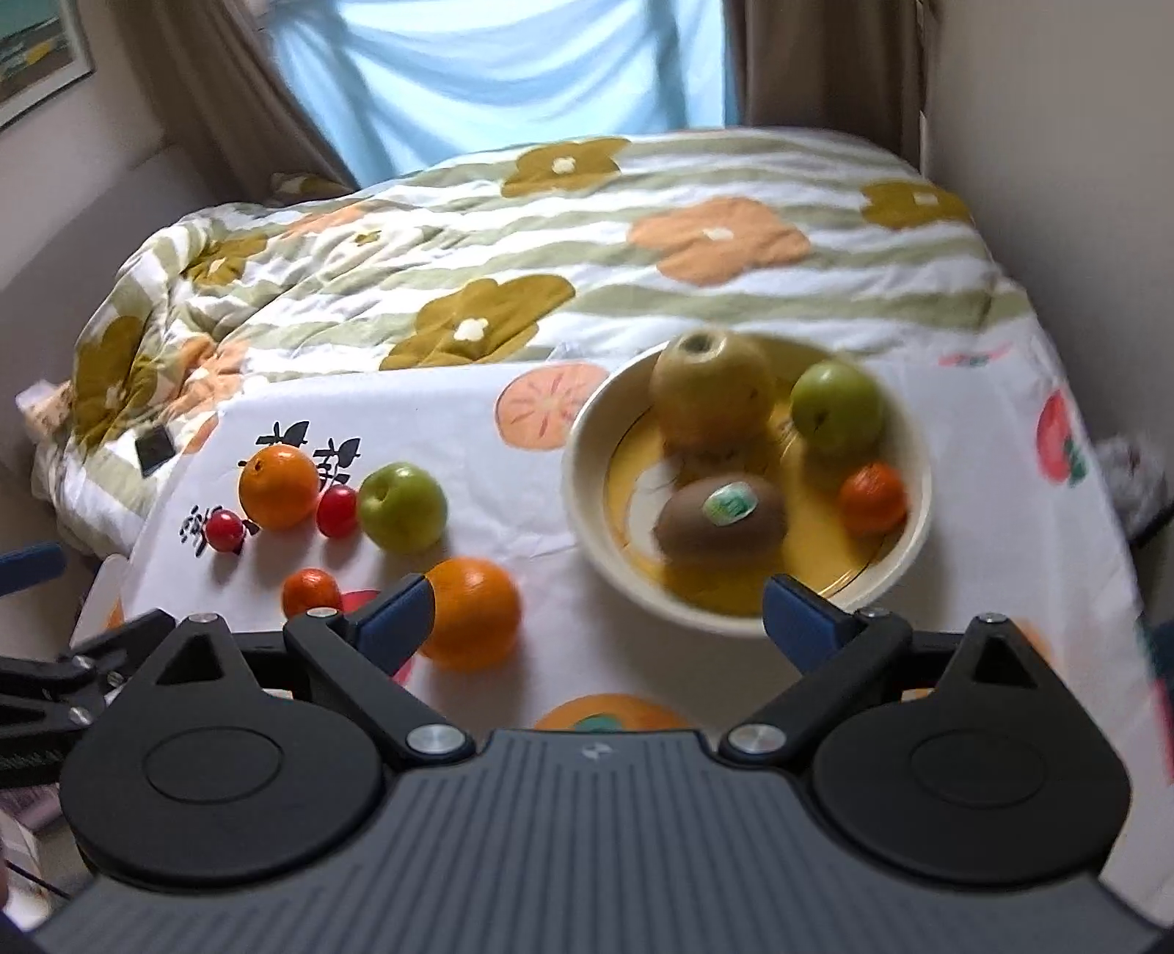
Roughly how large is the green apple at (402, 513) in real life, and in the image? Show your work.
Actual span ≈ 5.1 cm
Endpoints: (402, 462), (402, 552)
Span in the image = 552 − 462 = 90 px
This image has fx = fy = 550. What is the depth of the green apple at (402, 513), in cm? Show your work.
Distance from the camera = focal length × actual span ÷ span in the image = 550 × 5.1 ÷ 90 = 31.2 cm
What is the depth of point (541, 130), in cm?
139.7
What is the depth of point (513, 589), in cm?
25.3
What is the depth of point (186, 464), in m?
0.402
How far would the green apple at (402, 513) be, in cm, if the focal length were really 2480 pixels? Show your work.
Distance from the camera = focal length × actual span ÷ span in the image = 2480 × 5.1 ÷ 90 = 140.5 cm
